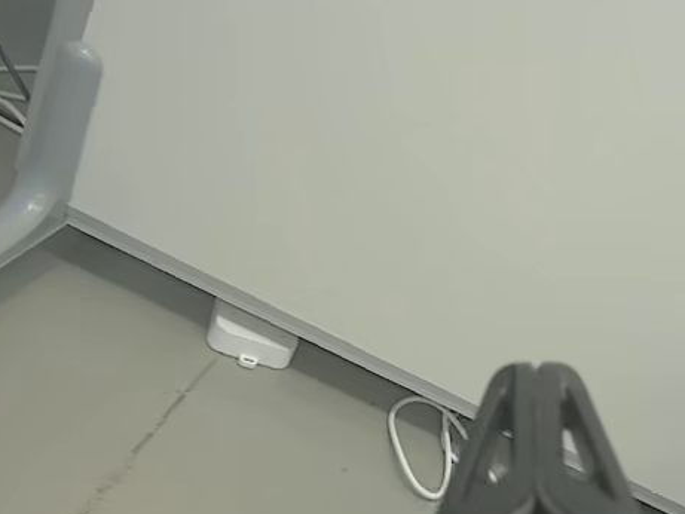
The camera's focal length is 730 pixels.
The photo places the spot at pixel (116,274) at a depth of ninety-two centimetres.
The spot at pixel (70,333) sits eighty-two centimetres from the camera.
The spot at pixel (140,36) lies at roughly seventy-five centimetres from the camera.
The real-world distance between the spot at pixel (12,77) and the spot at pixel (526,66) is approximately eighty-three centimetres.
